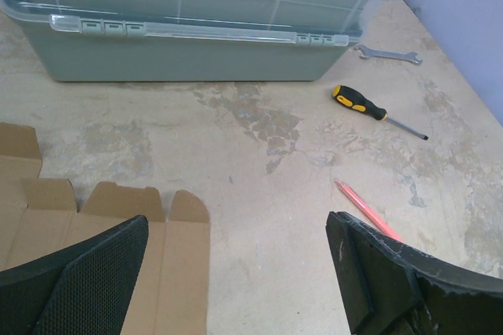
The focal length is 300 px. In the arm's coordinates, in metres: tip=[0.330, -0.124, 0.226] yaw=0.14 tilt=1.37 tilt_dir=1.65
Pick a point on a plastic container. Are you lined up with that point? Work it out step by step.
Plastic container: pixel (104, 38)
Where the gripper would land if lowered straight down: (193, 285)
Offset right in the image ≈ -0.127 m
Offset up in the image ≈ 0.222 m
Image right, in the arm's axes = (cos(yaw), sin(yaw)) = (cos(0.14), sin(0.14)) = (0.990, 0.140)
Image up, in the arm's axes = (-sin(yaw), cos(yaw)) = (-0.140, 0.990)
Move = offset right * image right + offset up * image up = -0.127 * (0.990, 0.140) + 0.222 * (-0.140, 0.990) = (-0.157, 0.202) m
New position = tip + move = (0.330, -0.124) + (-0.157, 0.202) = (0.173, 0.078) m
Distance to move = sqrt((-0.157)^2 + 0.202^2) = 0.256 m
Lined up (within 0.02 m)? 0.256 >= 0.02, so no
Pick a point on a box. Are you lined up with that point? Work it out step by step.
Box: pixel (19, 221)
Where the gripper would land if lowered straight down: (193, 285)
Offset right in the image ≈ -0.177 m
Offset up in the image ≈ 0.049 m
Image right, in the arm's axes = (cos(yaw), sin(yaw)) = (cos(0.14), sin(0.14)) = (0.990, 0.140)
Image up, in the arm's axes = (-sin(yaw), cos(yaw)) = (-0.140, 0.990)
Move = offset right * image right + offset up * image up = -0.177 * (0.990, 0.140) + 0.049 * (-0.140, 0.990) = (-0.182, 0.024) m
New position = tip + move = (0.330, -0.124) + (-0.182, 0.024) = (0.148, -0.100) m
Distance to move = sqrt((-0.182)^2 + 0.024^2) = 0.184 m
Lined up (within 0.02 m)? 0.184 >= 0.02, so no
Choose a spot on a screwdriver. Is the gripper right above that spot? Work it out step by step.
Screwdriver: pixel (346, 95)
Where the gripper would land if lowered straight down: (193, 285)
Offset right in the image ≈ 0.214 m
Offset up in the image ≈ 0.298 m
Image right, in the arm's axes = (cos(yaw), sin(yaw)) = (cos(0.14), sin(0.14)) = (0.990, 0.140)
Image up, in the arm's axes = (-sin(yaw), cos(yaw)) = (-0.140, 0.990)
Move = offset right * image right + offset up * image up = 0.214 * (0.990, 0.140) + 0.298 * (-0.140, 0.990) = (0.170, 0.325) m
New position = tip + move = (0.330, -0.124) + (0.170, 0.325) = (0.500, 0.201) m
Distance to move = sqrt(0.170^2 + 0.325^2) = 0.367 m
Lined up (within 0.02 m)? 0.367 >= 0.02, so no
